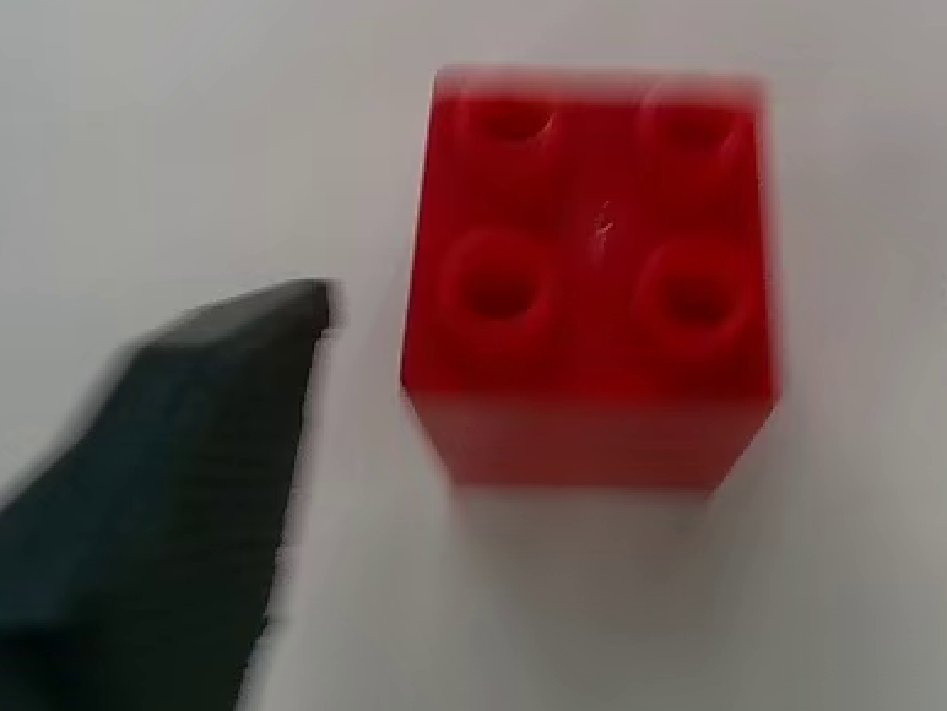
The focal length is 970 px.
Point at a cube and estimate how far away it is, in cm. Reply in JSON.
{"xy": [590, 273], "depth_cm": 9.7}
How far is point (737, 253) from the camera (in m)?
0.096
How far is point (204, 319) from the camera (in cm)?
8.4
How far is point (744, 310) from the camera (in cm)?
9.4
